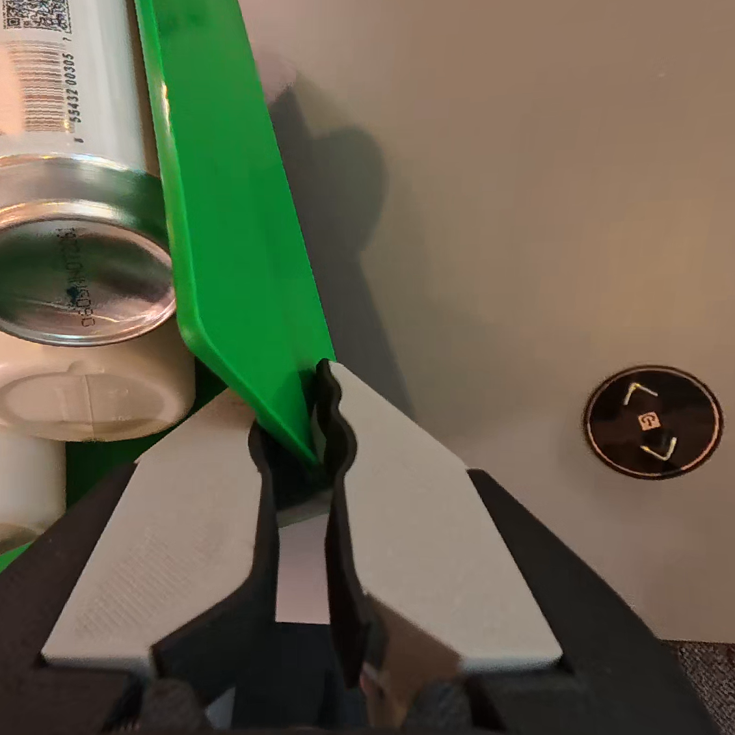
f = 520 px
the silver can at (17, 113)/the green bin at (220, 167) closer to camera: silver can
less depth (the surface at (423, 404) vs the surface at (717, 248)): surface at (717, 248)
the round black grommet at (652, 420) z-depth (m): 0.172
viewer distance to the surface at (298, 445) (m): 0.112
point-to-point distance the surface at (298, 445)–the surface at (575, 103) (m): 0.173
